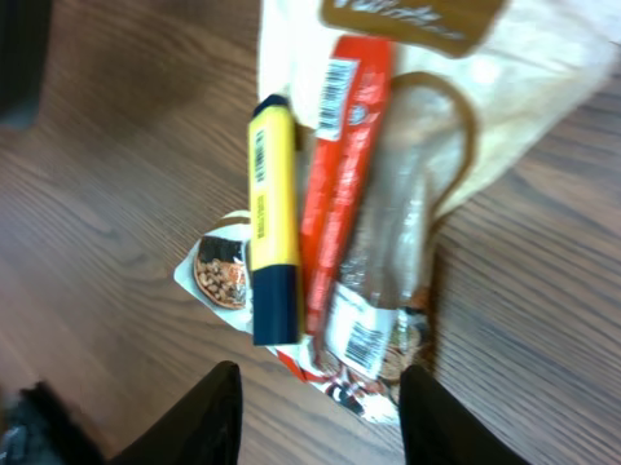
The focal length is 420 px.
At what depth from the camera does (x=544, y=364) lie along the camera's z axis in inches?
6.92

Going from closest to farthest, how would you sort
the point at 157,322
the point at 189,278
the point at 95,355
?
the point at 189,278
the point at 157,322
the point at 95,355

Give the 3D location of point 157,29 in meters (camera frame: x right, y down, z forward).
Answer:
(-0.100, -0.133, 0.276)

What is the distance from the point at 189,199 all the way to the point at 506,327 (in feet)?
0.664

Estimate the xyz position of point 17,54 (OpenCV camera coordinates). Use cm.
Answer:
(-22.6, -13.8, 33.0)

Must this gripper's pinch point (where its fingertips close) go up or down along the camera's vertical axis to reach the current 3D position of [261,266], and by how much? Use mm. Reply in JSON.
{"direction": "up", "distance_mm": 20}

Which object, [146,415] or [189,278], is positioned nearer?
[189,278]

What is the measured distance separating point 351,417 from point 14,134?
15.20 inches

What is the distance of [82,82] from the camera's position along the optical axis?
327 millimetres

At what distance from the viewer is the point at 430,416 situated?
68 millimetres

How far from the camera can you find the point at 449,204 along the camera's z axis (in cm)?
18.2

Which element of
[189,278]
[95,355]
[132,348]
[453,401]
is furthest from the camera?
[95,355]

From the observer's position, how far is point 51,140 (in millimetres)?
360

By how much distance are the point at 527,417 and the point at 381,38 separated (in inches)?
6.80

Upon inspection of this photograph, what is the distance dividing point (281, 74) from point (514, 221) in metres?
0.124

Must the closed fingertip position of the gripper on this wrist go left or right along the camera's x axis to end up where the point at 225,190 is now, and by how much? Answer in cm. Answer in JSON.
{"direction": "left", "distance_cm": 5.5}

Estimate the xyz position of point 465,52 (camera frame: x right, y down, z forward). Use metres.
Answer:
(0.055, -0.064, 0.146)

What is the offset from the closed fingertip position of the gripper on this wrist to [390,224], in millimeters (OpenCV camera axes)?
(30, -38, 81)

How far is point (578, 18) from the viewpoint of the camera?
148 mm

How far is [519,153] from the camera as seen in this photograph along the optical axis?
0.537 feet

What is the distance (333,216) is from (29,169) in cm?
34.3

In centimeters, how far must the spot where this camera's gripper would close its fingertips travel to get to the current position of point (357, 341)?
9.5

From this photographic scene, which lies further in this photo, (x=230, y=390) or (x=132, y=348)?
(x=132, y=348)

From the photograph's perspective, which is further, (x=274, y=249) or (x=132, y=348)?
(x=132, y=348)

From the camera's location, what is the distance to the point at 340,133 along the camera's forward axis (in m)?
0.167

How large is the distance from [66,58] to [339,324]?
0.307m

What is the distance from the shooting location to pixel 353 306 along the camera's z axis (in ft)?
0.604
